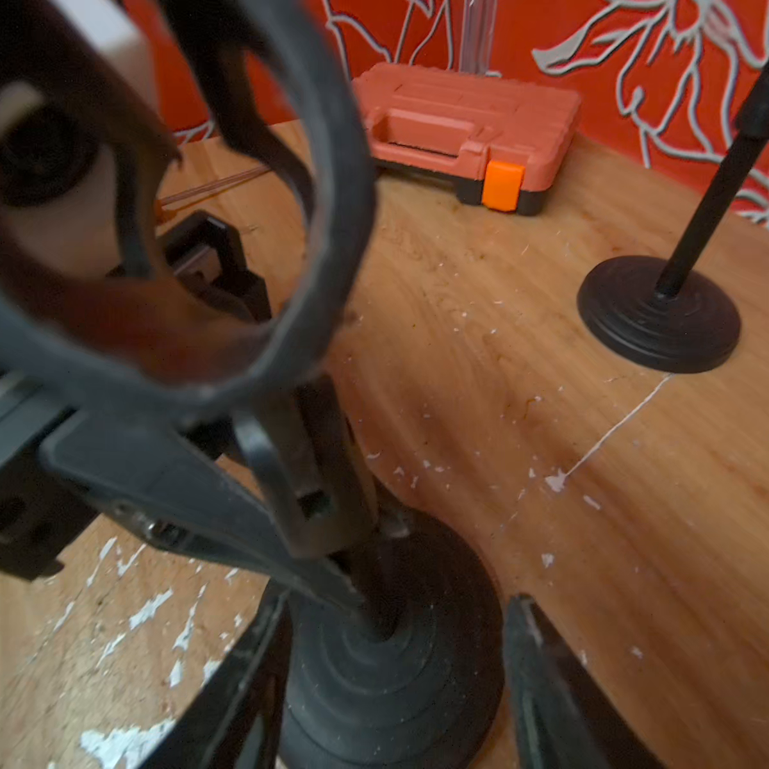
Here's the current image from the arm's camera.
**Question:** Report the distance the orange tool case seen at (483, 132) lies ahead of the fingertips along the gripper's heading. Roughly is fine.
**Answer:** 16 in.

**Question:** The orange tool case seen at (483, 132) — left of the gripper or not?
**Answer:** No.

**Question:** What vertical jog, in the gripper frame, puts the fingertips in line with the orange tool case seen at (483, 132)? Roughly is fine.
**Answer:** 4 in up.

